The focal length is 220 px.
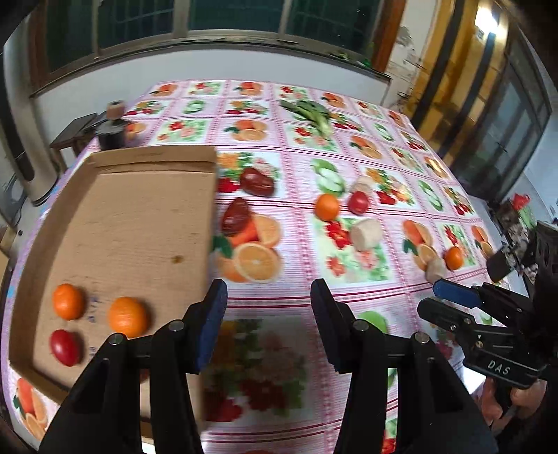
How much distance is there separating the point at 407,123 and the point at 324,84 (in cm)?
77.6

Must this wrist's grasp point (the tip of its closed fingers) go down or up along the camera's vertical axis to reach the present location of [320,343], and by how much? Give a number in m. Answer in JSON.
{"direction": "down", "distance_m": 0.066}

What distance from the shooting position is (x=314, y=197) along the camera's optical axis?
279 millimetres

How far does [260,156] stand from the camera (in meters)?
0.316

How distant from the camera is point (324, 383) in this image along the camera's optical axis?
143 millimetres

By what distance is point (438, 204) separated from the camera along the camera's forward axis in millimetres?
334

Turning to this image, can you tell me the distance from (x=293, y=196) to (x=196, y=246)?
13.7cm

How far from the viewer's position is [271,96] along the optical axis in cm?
49.1

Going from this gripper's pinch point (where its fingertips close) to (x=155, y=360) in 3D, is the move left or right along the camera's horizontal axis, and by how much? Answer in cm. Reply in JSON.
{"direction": "left", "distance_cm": 3.8}

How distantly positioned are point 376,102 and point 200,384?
170.7 cm

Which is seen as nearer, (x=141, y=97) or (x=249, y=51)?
(x=141, y=97)

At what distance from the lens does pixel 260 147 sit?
1.091ft

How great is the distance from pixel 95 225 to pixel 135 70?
1353mm

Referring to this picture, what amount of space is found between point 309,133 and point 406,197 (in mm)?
220

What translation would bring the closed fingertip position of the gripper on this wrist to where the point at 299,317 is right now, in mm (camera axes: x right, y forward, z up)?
(28, 50, -44)

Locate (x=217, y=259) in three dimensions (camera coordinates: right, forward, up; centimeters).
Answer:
(-4.9, 20.5, -3.0)

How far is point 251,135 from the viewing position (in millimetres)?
353

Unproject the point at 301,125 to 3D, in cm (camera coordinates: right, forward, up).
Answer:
(7.0, 41.2, 21.6)

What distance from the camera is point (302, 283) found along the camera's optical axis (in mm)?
202

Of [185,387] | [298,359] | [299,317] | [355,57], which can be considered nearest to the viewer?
[185,387]

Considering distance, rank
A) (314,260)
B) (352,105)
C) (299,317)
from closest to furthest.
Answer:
(299,317)
(314,260)
(352,105)

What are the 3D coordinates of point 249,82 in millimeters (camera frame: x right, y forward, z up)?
(-56, 521, 427)

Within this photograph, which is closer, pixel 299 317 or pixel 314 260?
pixel 299 317

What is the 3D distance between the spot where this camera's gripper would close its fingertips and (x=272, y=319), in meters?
0.063

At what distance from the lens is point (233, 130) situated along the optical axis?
358 millimetres

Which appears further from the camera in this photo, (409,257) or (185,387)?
(409,257)
